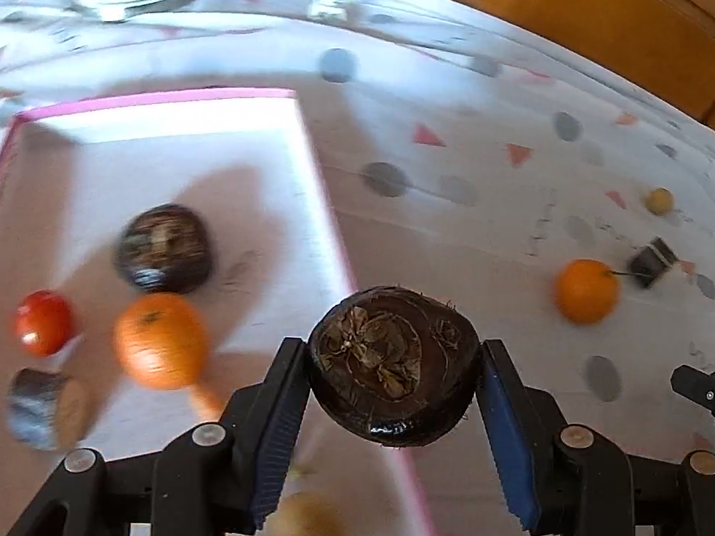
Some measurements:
Q: If the dark brown round fruit at (166,248) and the red tomato at (44,324) were packed into a tray keeping their left-to-right order from the photo, which end would the red tomato at (44,324) go in, right or left?
A: left
Q: If the dark brown round fruit at (166,248) and the wrinkled dark fruit at (392,356) were towed in a line straight toward the camera, would the wrinkled dark fruit at (392,356) be in front?
A: yes
Q: Does `assert z(the wrinkled dark fruit at (392,356)) >= z(the dark brown round fruit at (166,248))` pass, with z the distance along the camera's optical axis?
A: no
Q: If a cloth were dragged sideways across the view toward the right, which would be the final one it met, the dark brown round fruit at (166,248) or the red tomato at (44,324)?
A: the dark brown round fruit
